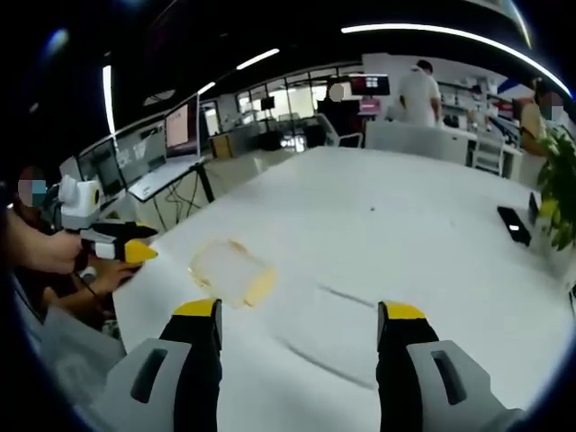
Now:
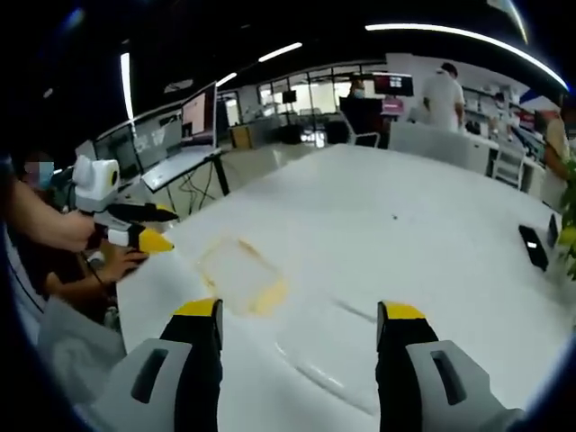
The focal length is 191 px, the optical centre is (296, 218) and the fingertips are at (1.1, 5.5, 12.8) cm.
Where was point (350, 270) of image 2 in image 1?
[335, 260]
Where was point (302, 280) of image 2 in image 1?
[291, 271]
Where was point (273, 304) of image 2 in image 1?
[265, 295]
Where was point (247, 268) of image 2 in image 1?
[239, 265]
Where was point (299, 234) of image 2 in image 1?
[284, 231]
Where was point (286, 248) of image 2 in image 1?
[273, 245]
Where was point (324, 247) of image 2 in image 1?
[309, 242]
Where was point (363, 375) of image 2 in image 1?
[358, 351]
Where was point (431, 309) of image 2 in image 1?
[417, 294]
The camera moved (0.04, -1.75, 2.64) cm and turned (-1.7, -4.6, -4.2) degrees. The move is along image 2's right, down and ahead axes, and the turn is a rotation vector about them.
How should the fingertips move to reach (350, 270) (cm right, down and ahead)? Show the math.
In image 1: (335, 260)
Lens distortion: too large to triangulate
Estimated depth ≈ 29.4 cm
Right of the camera ≈ 8.8 cm
Down from the camera ≈ 8.4 cm
From the fingertips = (right, down, depth) − fingertips = (8.8, 8.4, 29.4) − (1.1, 5.5, 12.8) = (7.7, 2.9, 16.6) cm
Between the fingers? no
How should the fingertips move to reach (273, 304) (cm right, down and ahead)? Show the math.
In image 1: (265, 295)
Lens distortion: too large to triangulate
Estimated depth ≈ 25.9 cm
Right of the camera ≈ -3.3 cm
Down from the camera ≈ 12.5 cm
From the fingertips = (right, down, depth) − fingertips = (-3.3, 12.5, 25.9) − (1.1, 5.5, 12.8) = (-4.4, 7.0, 13.1) cm
Between the fingers? no
